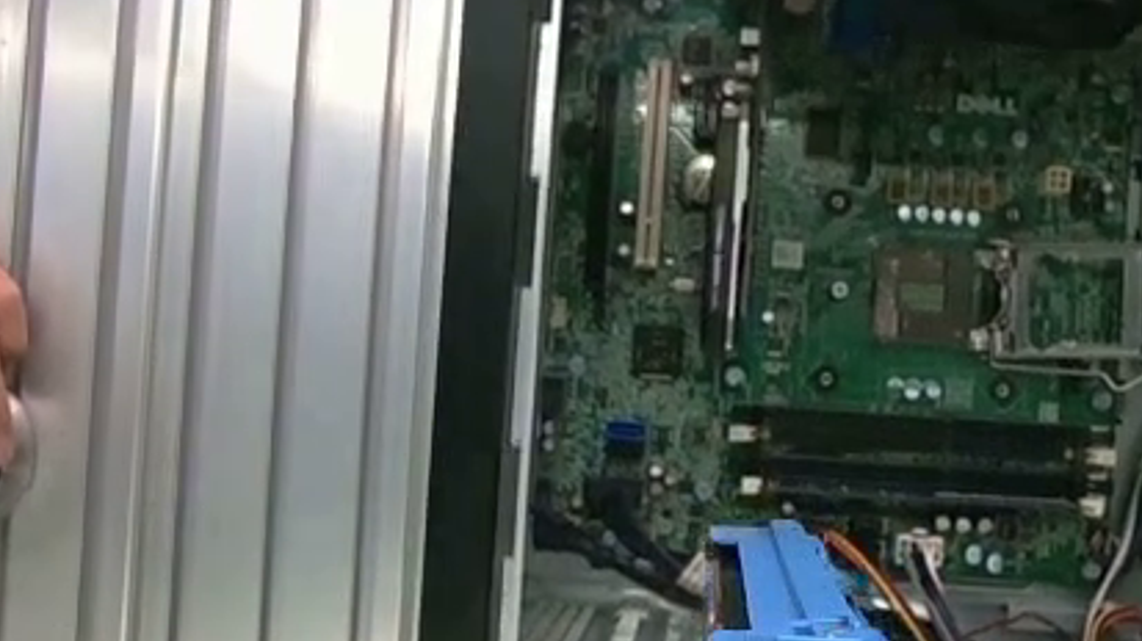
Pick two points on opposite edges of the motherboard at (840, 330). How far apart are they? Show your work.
Real span ~ 20.6 cm
Edges: (822, 523), (870, 36)
Span in the image = sqrt((870 - 822)**2 + (523 - 36)**2) = 489 px
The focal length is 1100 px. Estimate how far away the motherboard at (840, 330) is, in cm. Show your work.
Distance from the camera = focal length * real span / span in the image = 1100 * 20.6 / 489 = 46.3 cm
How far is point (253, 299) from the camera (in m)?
0.479
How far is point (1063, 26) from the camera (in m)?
0.395
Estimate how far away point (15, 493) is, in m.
0.467
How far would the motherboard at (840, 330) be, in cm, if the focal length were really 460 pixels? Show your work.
Distance from the camera = focal length * real span / span in the image = 460 * 20.6 / 489 = 19.4 cm
